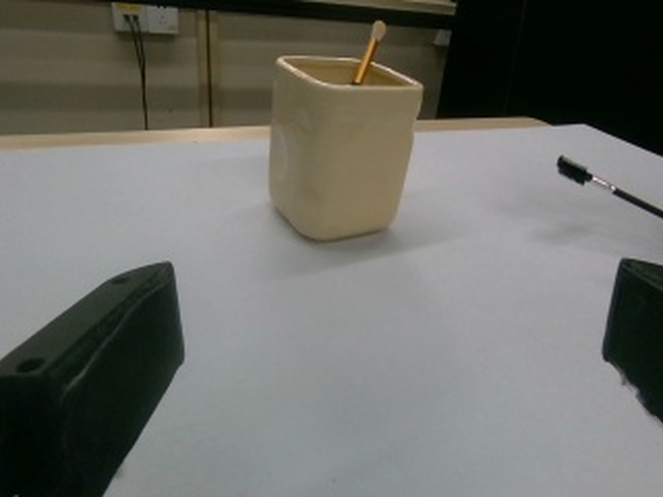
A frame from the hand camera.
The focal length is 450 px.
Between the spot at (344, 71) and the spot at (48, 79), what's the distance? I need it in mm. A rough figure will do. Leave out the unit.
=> 1230
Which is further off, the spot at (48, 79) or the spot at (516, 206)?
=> spot at (48, 79)
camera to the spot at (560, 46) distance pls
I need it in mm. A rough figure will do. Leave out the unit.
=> 1313
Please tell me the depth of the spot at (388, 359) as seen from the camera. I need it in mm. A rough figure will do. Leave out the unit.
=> 233
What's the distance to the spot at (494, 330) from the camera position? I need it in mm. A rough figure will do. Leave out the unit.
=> 261
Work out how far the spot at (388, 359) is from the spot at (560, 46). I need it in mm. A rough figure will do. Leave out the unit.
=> 1430
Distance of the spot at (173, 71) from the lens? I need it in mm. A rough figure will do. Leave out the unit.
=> 1381
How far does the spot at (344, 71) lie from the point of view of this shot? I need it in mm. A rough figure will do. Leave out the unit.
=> 333
